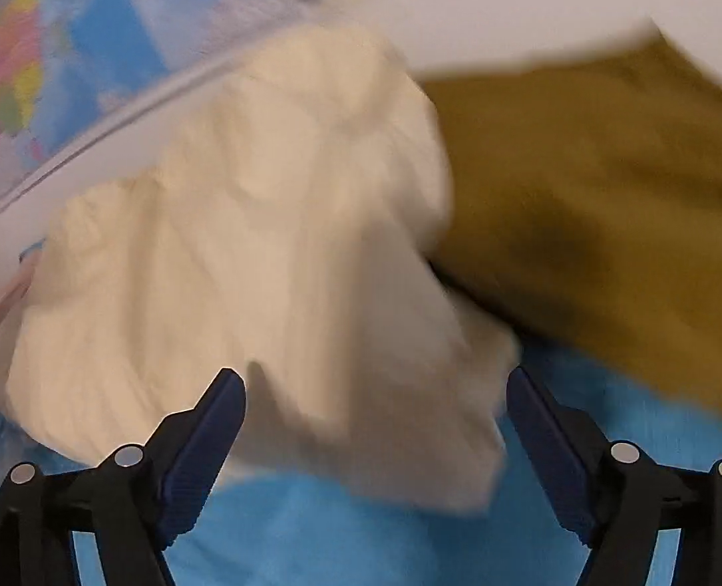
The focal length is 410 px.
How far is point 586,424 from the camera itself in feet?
0.252

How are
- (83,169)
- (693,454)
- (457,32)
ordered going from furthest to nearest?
(83,169) → (457,32) → (693,454)

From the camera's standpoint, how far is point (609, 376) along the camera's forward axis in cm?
15.1

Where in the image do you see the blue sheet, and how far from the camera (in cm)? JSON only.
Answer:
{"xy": [372, 581], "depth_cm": 15.4}

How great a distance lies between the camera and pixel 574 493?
66 millimetres

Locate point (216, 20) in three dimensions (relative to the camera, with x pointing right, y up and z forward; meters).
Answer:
(-0.108, 0.196, 0.238)

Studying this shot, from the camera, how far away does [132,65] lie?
0.276 metres

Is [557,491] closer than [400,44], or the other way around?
[557,491]

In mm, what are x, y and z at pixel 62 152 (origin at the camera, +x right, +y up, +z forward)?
(-361, 160, 376)

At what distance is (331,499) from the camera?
19.0 cm

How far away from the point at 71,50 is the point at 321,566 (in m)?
0.454

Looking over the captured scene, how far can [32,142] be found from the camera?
37.0 centimetres

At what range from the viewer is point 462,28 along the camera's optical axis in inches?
8.45

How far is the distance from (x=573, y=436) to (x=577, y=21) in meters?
0.245

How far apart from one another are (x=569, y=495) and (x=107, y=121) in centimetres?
45.0

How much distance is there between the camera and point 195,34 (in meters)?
0.249

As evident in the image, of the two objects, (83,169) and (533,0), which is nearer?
(533,0)

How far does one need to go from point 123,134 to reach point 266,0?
21.5cm
